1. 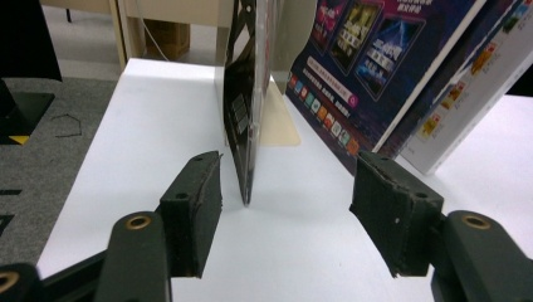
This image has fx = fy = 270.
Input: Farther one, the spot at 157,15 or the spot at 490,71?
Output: spot at 157,15
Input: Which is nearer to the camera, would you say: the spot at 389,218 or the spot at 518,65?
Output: spot at 389,218
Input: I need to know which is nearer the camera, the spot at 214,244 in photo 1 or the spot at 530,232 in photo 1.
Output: spot at 214,244 in photo 1
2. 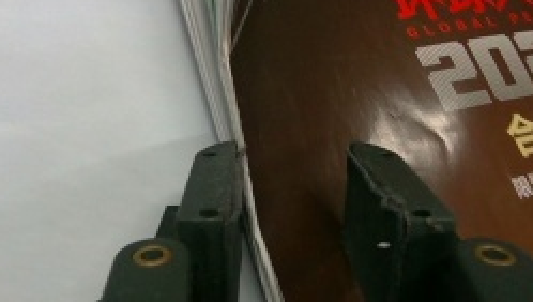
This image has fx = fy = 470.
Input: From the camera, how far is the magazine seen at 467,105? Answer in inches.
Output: 5.0
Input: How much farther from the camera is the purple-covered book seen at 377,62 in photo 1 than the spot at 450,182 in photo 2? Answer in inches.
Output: 5.2
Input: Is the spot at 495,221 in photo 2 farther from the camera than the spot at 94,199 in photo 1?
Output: no
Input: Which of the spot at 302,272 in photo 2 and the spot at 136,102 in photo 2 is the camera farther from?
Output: spot at 136,102 in photo 2
